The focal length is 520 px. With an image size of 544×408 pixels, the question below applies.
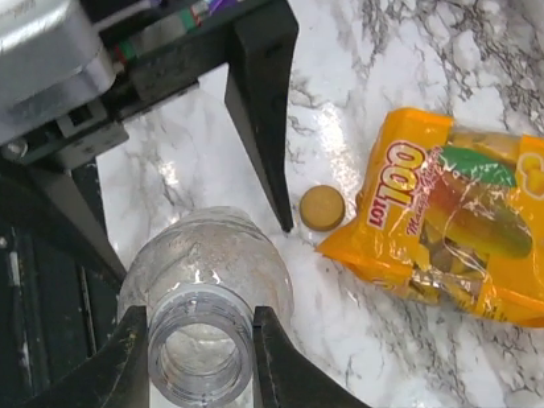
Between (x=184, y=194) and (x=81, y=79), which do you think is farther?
(x=184, y=194)

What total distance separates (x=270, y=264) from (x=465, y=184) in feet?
0.781

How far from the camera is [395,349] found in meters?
0.427

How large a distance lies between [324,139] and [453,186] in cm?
14.3

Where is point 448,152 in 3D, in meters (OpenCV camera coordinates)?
(0.127, -0.036, 0.391)

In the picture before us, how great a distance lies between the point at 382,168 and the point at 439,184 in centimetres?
4.2

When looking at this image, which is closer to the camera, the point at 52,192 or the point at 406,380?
the point at 52,192

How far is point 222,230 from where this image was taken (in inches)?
7.60

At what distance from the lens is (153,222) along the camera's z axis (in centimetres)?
49.2

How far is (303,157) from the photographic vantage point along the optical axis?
0.489 meters

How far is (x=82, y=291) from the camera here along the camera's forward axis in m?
0.488

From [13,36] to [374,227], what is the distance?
1.028 feet

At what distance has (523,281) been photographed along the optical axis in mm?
369

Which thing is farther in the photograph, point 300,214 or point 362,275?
point 300,214

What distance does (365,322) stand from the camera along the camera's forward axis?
43.7 centimetres

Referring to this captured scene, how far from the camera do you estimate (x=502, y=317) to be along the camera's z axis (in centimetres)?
38.2

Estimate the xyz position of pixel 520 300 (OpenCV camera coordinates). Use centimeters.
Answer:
(17.4, 6.8, 37.2)
